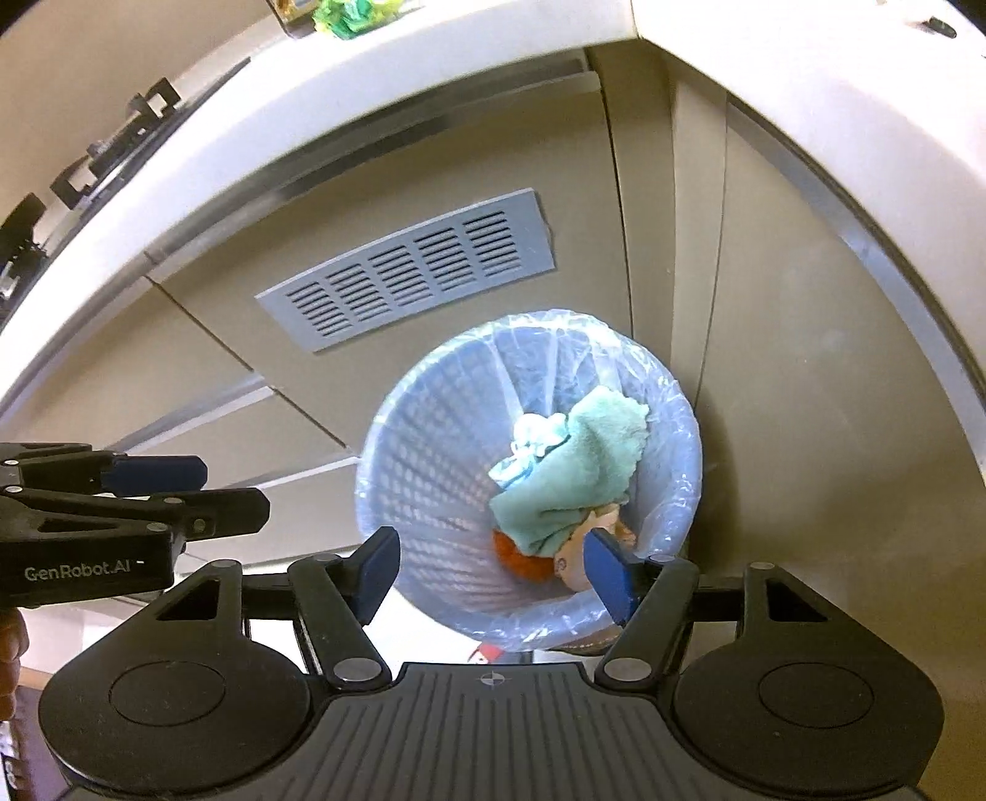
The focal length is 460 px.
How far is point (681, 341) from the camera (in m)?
0.421
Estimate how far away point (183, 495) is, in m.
0.140
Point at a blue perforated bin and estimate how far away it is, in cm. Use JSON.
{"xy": [443, 426], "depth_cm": 40.5}
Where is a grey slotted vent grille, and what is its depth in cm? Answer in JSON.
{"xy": [494, 243], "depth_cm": 32.4}
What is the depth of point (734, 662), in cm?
5.4
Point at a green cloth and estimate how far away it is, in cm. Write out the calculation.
Pixel: (586, 474)
Edge pixels: (551, 450), (610, 502)
Apparent size = √((610 − 551)² + (502 − 450)²) = 79 px
Physical size ≈ 7.0 cm
Distance from the camera = focal length × physical size ÷ apparent size = 460 × 7.0 ÷ 79 = 40.8 cm
